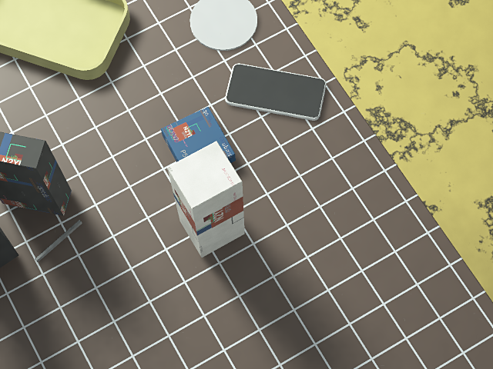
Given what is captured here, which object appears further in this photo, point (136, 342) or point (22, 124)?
point (22, 124)

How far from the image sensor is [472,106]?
2370mm

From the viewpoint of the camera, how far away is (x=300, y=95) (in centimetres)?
139.8

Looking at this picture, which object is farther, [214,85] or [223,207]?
[214,85]

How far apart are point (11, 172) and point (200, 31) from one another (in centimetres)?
39.8

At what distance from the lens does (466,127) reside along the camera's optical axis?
234.9 centimetres

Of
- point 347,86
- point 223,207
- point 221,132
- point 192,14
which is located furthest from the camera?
point 347,86

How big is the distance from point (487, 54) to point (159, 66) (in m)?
1.260

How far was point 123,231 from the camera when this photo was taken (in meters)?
1.331

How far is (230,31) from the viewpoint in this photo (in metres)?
1.445

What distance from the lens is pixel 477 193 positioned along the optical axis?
2.283 meters

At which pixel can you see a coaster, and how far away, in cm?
(223, 23), 145.1 cm

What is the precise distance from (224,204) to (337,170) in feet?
0.820

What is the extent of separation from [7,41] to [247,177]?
0.436 metres

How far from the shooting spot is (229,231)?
1.278 meters

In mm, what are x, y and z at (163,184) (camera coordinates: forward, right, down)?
(1357, -120, 1)

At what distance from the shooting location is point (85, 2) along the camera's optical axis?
1.469 metres

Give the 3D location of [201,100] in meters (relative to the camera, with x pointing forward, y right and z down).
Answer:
(1.407, -0.068, -0.127)
